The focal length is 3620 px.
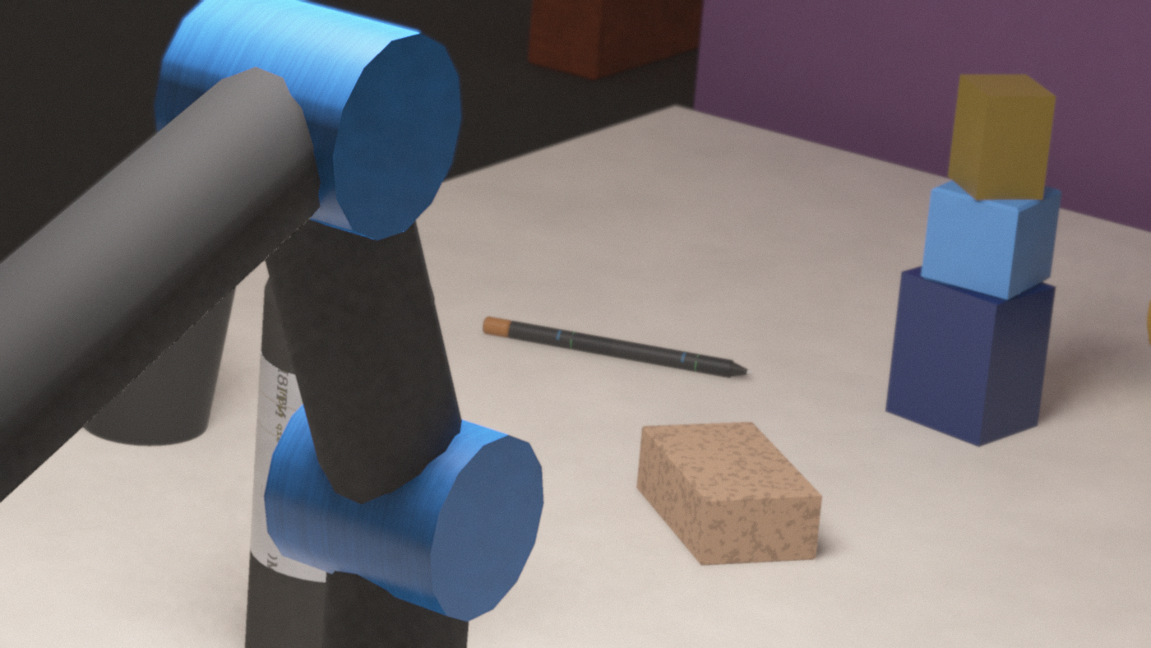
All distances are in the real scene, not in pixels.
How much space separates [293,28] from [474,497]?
16.9 centimetres

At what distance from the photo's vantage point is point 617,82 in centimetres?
462.0

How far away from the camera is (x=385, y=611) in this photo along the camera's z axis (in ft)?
3.704

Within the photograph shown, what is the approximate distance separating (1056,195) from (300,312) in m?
0.576

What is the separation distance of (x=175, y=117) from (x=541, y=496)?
0.189m

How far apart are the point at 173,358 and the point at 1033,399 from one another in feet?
1.256

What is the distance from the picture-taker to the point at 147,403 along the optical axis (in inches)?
58.35

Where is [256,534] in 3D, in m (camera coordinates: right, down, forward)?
(-0.113, 0.075, 1.289)

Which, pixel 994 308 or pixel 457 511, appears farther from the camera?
pixel 994 308

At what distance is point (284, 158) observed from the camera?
3.281ft

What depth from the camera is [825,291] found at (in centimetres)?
175.1

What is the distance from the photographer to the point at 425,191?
3.440 feet

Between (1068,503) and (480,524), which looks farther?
(1068,503)

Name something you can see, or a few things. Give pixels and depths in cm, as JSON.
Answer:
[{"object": "block", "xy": [968, 358], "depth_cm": 156.2}]

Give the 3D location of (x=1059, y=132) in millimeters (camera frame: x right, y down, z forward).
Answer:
(260, -103, 1948)

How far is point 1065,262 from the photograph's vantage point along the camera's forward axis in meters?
1.825

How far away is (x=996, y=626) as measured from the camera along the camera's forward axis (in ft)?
4.553

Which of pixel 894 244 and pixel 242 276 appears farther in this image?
pixel 894 244
